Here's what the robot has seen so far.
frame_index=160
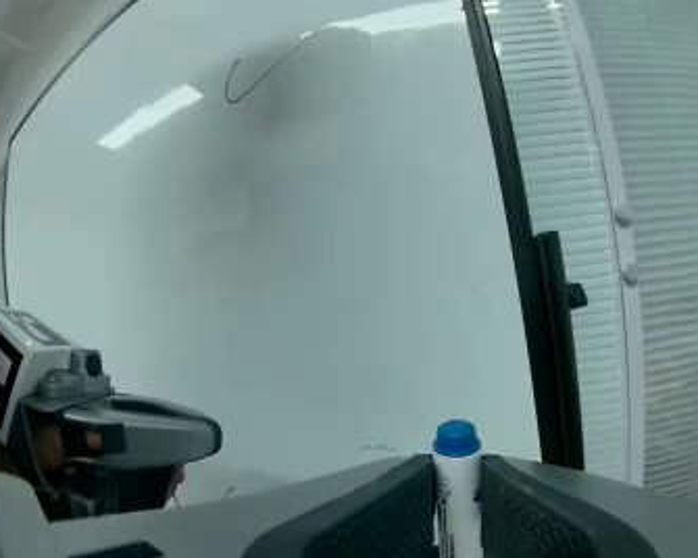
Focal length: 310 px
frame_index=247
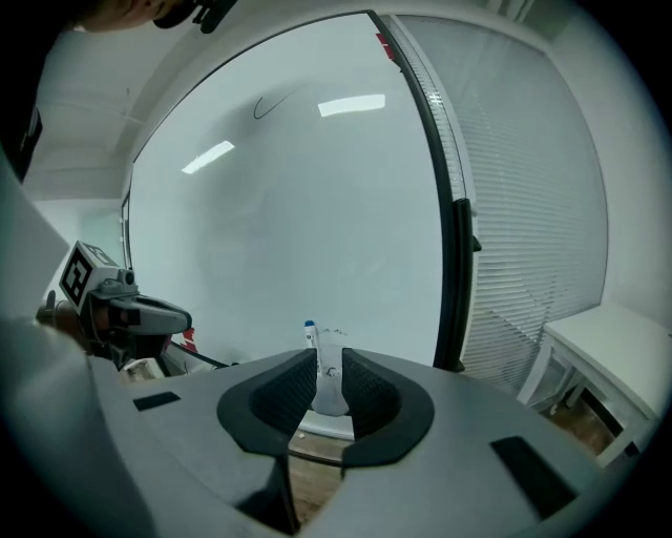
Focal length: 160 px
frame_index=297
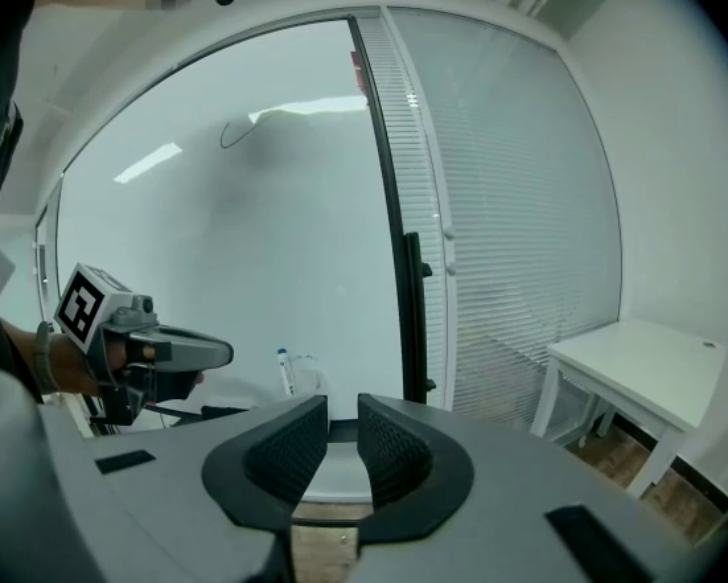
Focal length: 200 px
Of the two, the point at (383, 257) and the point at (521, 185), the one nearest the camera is the point at (383, 257).
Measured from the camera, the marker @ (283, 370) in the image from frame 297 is 12.1in away.
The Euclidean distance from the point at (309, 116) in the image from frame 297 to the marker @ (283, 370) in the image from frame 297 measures 17.5in.
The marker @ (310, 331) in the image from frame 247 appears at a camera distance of 9.7in.
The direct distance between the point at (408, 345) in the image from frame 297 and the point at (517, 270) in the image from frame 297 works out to 23.8in.
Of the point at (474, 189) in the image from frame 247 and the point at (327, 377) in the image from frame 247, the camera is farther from the point at (327, 377) in the image from frame 247.
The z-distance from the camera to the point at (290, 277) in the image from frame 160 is 12.9in.
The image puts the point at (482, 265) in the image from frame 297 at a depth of 24.9in.
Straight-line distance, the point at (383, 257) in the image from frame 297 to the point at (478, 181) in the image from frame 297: 22.4in.
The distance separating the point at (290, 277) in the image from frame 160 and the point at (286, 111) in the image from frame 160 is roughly 6.9in.
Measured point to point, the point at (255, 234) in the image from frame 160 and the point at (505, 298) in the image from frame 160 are 10.2in apart.
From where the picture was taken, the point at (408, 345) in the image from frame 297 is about 12.6in away.
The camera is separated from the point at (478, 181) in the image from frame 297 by 23.4in.
